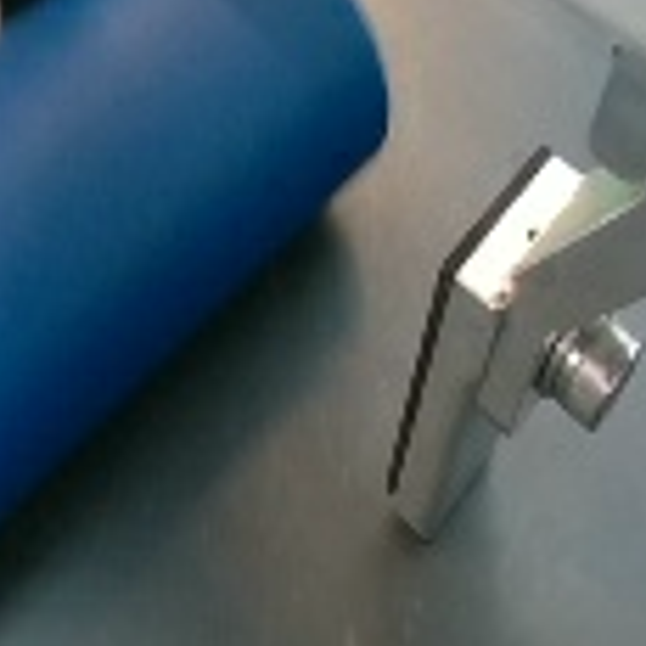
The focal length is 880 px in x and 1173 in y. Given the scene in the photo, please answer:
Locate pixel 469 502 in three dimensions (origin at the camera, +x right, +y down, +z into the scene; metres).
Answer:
(0.022, 0.021, 0.137)

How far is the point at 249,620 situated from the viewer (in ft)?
0.406

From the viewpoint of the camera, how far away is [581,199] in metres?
0.108

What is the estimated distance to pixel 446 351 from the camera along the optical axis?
4.69 inches

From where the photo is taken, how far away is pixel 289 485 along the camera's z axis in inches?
5.32

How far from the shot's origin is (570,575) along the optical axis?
0.433 ft

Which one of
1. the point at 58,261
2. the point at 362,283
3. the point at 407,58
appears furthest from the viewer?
the point at 407,58

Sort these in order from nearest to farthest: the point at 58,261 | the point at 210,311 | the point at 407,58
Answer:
the point at 58,261
the point at 210,311
the point at 407,58

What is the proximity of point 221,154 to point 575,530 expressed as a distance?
67 mm

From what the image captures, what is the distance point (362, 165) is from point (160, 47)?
0.123ft

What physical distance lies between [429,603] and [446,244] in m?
0.054

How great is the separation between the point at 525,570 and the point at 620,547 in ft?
0.048

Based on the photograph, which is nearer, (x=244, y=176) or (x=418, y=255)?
(x=244, y=176)

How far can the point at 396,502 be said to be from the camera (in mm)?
135

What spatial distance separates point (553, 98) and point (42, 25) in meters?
0.102

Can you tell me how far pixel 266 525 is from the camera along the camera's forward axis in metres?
0.132

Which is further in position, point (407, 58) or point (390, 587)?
point (407, 58)

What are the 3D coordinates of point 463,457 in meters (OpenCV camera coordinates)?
(0.020, 0.015, 0.131)

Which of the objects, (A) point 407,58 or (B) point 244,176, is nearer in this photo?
(B) point 244,176

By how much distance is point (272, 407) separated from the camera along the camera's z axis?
14.2 centimetres

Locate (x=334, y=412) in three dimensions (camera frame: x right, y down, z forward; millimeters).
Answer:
(2, 11, 143)

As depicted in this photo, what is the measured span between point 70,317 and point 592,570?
8.0cm

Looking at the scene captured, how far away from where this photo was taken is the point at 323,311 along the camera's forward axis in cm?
15.3
